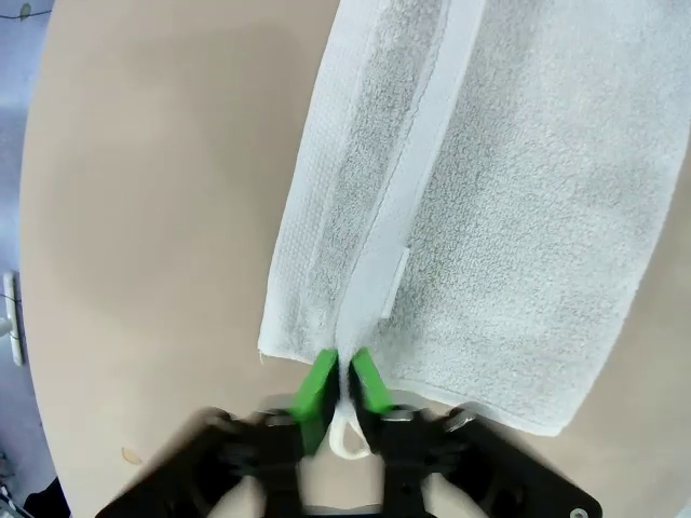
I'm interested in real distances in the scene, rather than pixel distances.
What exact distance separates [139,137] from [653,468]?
403 millimetres

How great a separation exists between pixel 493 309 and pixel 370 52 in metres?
0.124

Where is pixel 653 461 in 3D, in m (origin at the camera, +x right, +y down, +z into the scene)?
(0.230, 0.145, 0.198)

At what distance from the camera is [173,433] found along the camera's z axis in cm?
22.5

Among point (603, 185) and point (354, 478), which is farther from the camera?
point (354, 478)

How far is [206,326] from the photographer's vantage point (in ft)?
0.641

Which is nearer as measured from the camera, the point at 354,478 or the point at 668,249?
the point at 668,249

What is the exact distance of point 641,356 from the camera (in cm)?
17.5

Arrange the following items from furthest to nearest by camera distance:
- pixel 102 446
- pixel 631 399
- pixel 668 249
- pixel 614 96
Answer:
pixel 102 446 → pixel 631 399 → pixel 668 249 → pixel 614 96

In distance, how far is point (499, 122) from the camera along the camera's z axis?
0.477 feet

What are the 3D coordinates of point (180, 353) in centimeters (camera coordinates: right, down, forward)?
(-9.2, 4.9, 20.3)

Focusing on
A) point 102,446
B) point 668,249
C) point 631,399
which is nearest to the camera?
point 668,249

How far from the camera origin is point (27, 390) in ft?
4.814

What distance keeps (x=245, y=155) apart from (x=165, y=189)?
0.149ft

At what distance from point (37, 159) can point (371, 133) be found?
0.199 meters

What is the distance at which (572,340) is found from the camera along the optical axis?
169mm

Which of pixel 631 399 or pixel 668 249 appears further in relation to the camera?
pixel 631 399

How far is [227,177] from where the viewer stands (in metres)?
0.171

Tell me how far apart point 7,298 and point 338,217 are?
1853 millimetres

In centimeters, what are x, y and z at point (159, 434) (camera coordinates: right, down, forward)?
(-12.5, 11.4, 22.8)

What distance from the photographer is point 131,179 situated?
17.6cm

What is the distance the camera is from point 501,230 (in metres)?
0.159

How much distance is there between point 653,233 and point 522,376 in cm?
10.1
